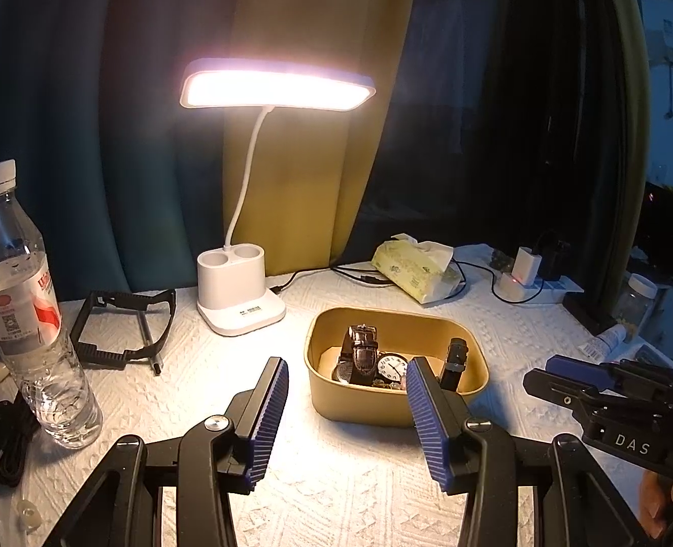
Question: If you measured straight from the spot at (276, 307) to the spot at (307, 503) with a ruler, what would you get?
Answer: about 10 in

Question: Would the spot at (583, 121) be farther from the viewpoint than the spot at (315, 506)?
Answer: yes

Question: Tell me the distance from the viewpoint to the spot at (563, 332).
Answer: about 16 in

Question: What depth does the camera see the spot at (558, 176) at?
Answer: about 33 in

